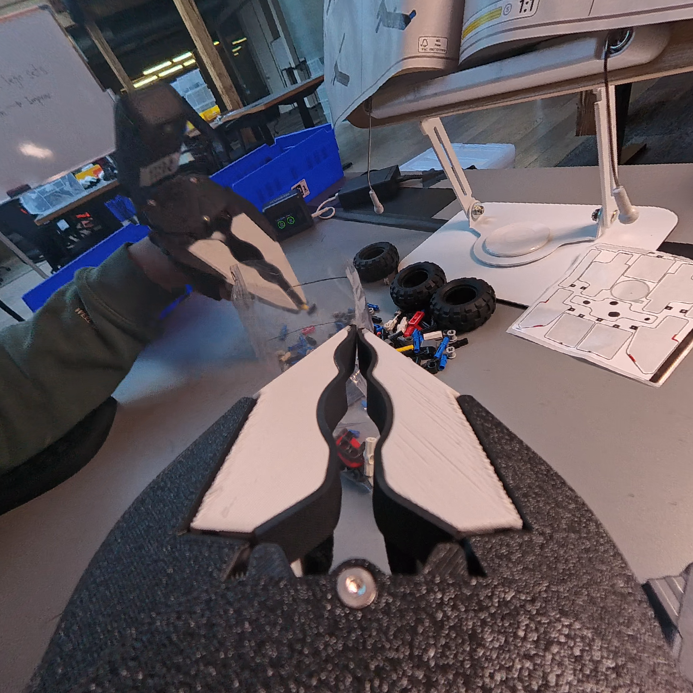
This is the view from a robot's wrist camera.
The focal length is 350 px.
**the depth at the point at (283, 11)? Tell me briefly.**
Estimated at 5.04 m.

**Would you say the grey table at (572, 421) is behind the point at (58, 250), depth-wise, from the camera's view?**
no

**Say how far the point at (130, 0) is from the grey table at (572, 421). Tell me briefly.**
7.71 m

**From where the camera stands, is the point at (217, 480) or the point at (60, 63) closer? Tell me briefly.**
Closer: the point at (217, 480)

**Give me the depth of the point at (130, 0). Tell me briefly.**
Maybe 5.29 m.

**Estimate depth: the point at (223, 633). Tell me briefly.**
Roughly 0.05 m from the viewpoint.

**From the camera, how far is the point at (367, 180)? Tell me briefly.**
Looks like 0.63 m.

